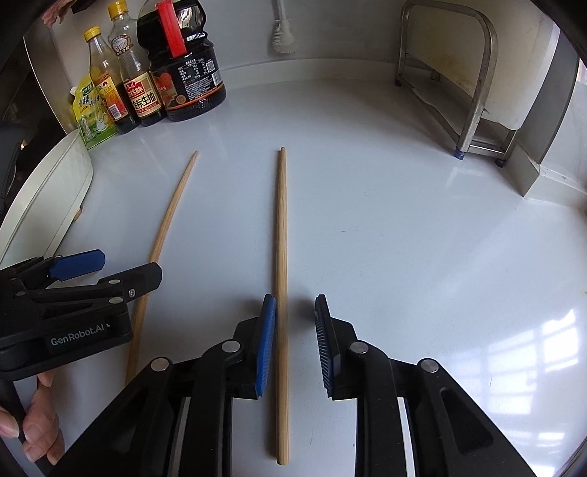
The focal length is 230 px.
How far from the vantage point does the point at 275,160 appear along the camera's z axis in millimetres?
198

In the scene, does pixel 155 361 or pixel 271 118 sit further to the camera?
pixel 271 118

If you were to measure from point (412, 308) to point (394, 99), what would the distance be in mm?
292

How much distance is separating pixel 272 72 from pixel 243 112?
0.398 feet

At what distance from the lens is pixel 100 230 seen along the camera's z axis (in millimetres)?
183

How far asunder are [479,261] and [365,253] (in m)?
0.090

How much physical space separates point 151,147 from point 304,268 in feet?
0.906

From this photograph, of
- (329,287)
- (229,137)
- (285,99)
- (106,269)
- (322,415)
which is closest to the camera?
(322,415)

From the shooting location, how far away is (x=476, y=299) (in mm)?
112

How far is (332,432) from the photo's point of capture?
85 mm

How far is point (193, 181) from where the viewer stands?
0.647 feet

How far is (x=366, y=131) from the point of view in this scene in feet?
0.704

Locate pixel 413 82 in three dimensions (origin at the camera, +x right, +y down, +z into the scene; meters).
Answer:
(0.179, -0.238, 0.254)

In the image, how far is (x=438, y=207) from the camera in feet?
0.507

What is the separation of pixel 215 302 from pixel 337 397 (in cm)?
9.4

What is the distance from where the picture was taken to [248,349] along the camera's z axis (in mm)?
76

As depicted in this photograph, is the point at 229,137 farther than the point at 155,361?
Yes

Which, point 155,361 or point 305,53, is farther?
point 305,53

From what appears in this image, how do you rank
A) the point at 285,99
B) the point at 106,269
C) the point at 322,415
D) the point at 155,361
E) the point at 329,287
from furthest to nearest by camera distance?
the point at 285,99 → the point at 106,269 → the point at 329,287 → the point at 322,415 → the point at 155,361

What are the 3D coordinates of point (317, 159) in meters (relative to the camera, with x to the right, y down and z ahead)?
(0.021, -0.070, 0.194)

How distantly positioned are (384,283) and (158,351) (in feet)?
0.486

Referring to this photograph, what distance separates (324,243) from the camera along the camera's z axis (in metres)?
0.147

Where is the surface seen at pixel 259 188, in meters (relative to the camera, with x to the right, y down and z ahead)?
(-0.027, -0.040, 0.181)
